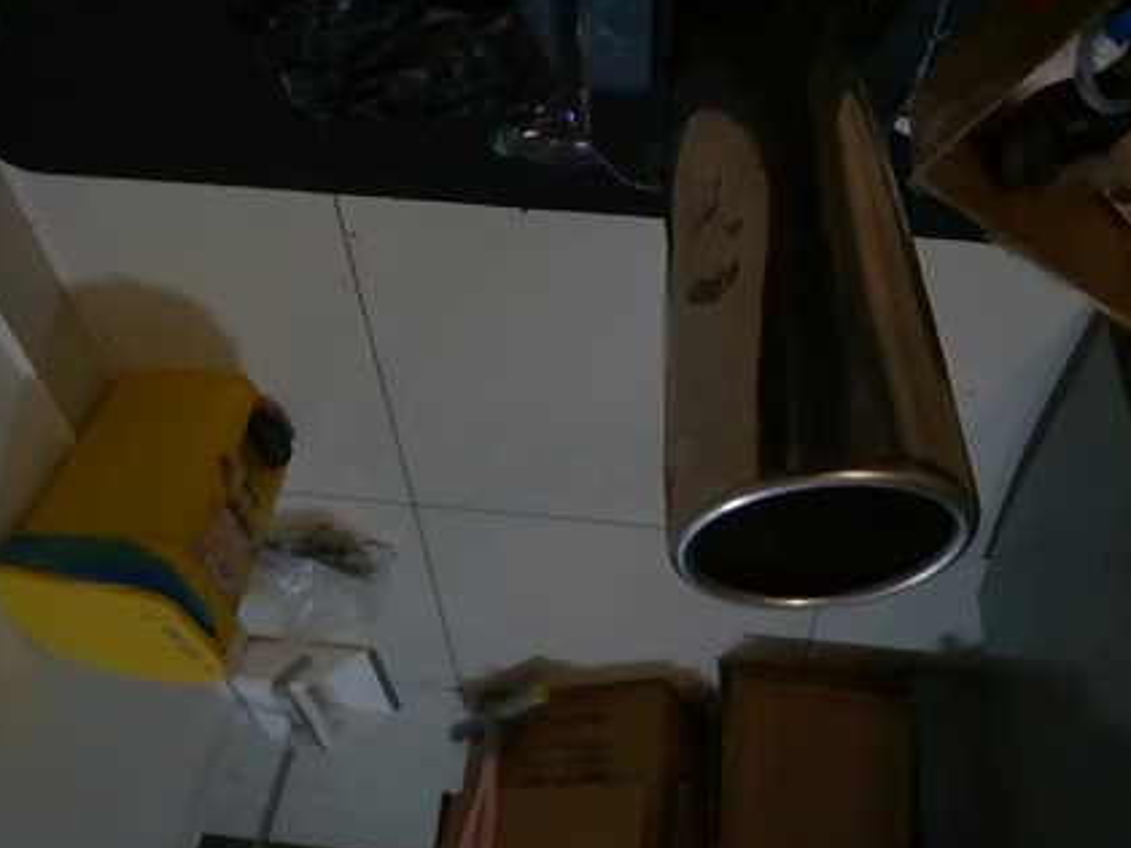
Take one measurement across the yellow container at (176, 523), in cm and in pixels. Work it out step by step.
Actual size ≈ 20.4 cm
Edges: (50, 487), (260, 547)
Size in pixels = √((260 − 50)² + (547 − 487)²) = 218 px
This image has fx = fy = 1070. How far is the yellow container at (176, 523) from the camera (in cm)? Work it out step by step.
Depth = focal length × actual size / size in pixels = 1070 × 20.4 / 218 = 100.1 cm
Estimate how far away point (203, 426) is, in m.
1.037
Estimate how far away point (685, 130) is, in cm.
7.0
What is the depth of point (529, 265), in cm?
93.0
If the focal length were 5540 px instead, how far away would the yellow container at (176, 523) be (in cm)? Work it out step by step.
Depth = focal length × actual size / size in pixels = 5540 × 20.4 / 218 = 518.4 cm
